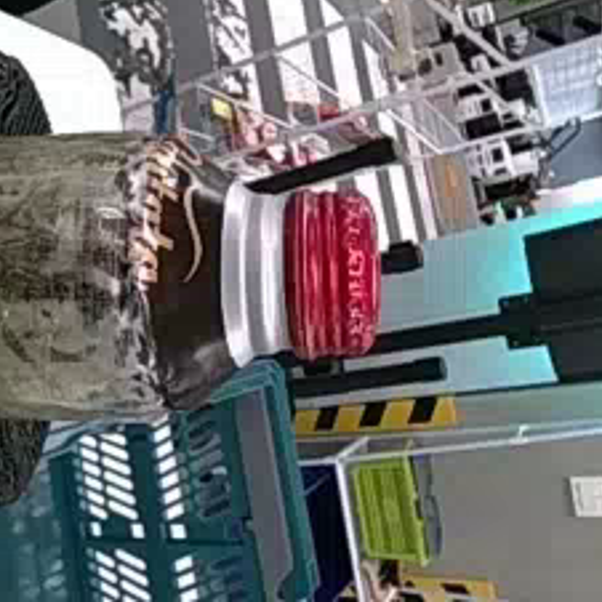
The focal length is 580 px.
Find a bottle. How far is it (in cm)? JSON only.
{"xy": [49, 275], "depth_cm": 11.7}
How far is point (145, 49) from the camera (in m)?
2.33
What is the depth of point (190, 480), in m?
0.47
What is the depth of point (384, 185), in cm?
466.8
